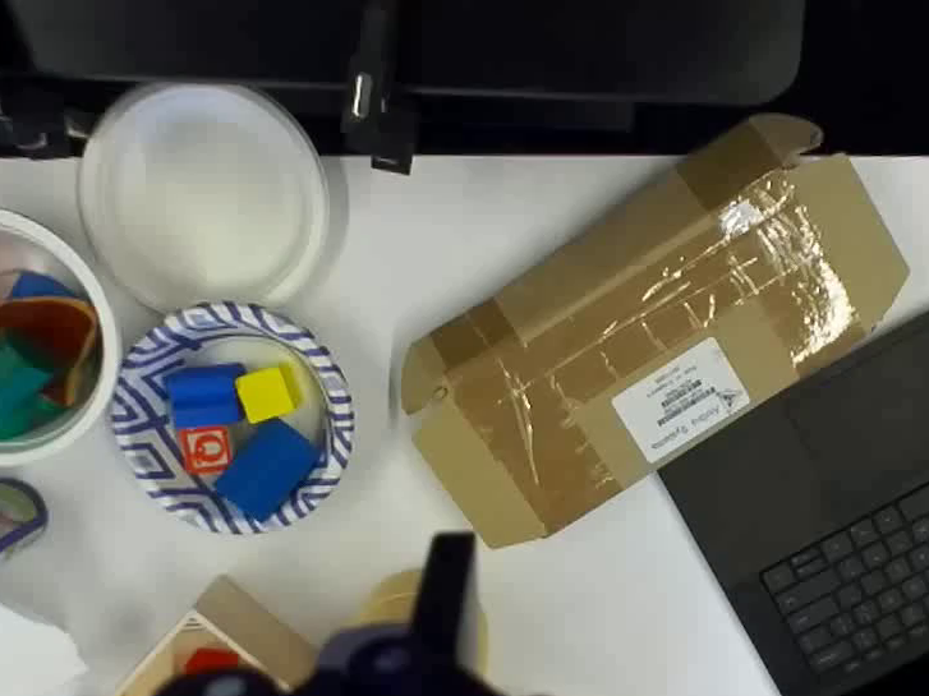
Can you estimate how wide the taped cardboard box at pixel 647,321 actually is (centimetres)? About 15.0 centimetres.
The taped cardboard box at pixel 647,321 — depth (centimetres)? Close to 55.8 centimetres.
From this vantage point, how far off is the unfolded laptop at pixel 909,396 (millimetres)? 634 millimetres.
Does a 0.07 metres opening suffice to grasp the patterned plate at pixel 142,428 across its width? no
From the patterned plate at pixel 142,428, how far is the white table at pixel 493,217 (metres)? Close to 0.256 metres.
